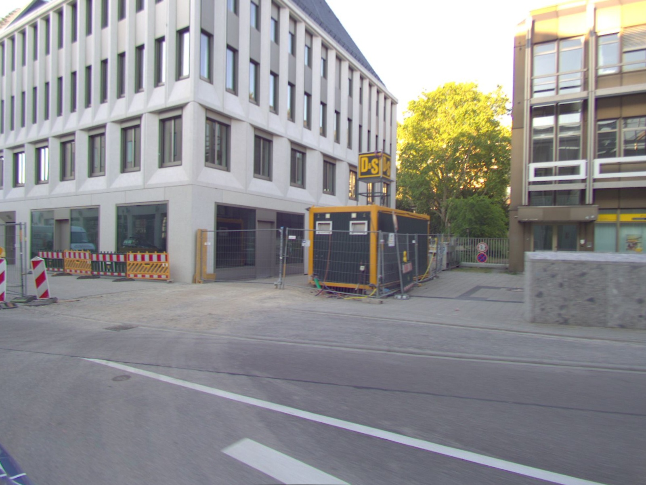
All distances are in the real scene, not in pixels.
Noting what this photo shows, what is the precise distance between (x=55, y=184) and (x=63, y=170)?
0.82 m

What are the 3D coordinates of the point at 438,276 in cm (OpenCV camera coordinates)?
(526, 150, 1872)

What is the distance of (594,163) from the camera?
18.4 meters

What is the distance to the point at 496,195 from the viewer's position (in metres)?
51.2

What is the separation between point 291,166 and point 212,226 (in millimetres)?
6495

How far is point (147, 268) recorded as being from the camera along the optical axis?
48.4ft

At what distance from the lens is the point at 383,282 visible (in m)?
13.3

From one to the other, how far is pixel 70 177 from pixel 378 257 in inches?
634

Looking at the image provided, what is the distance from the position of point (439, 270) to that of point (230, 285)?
1222 centimetres

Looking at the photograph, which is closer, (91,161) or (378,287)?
(378,287)

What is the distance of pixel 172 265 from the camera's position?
15.0m

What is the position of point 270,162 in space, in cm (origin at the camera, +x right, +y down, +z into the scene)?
(-250, -370, 1909)

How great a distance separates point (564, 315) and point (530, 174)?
43.5 ft

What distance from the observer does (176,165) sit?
15411 millimetres

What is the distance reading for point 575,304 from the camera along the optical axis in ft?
25.8

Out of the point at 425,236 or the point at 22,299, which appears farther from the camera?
the point at 425,236

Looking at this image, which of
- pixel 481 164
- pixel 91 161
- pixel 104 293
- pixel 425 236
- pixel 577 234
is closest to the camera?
pixel 104 293

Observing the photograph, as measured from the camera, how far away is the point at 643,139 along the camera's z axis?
22570 millimetres

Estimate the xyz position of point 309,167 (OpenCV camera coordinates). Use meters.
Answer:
(-0.73, -3.98, 21.95)

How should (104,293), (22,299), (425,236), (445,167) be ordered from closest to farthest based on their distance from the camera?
(22,299) < (104,293) < (425,236) < (445,167)

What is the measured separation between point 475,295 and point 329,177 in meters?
13.5

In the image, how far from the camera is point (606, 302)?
25.0ft

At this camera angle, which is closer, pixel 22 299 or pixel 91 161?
pixel 22 299
